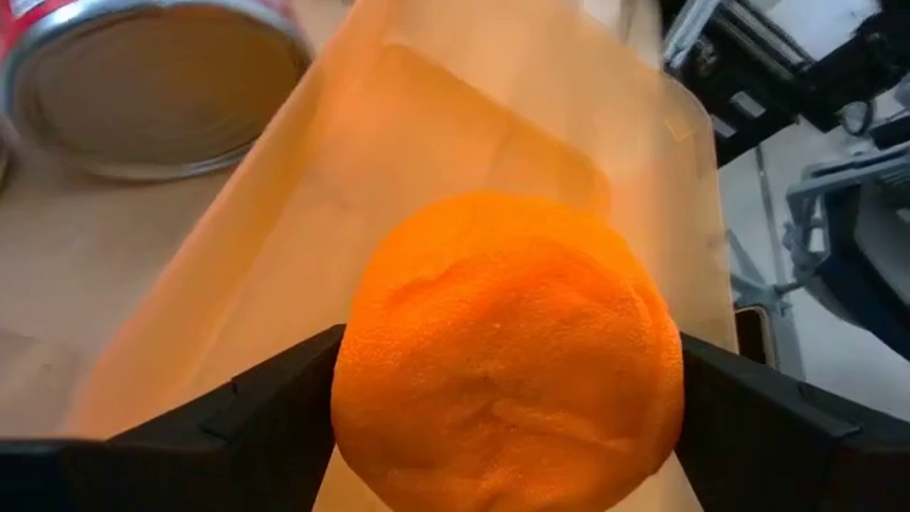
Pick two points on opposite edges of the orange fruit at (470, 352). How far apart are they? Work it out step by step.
Physical size ≈ 6.1 cm
Opposite edges: (340, 352), (680, 352)
Apparent size = 680 − 340 = 340 px
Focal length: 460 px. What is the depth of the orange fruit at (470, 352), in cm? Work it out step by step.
Depth = focal length × physical size / apparent size = 460 × 6.1 / 340 = 8.3 cm
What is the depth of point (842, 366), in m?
1.456
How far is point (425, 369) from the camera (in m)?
0.077
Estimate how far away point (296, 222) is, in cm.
18.5
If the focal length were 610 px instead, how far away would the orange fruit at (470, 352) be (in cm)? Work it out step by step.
Depth = focal length × physical size / apparent size = 610 × 6.1 / 340 = 10.9 cm
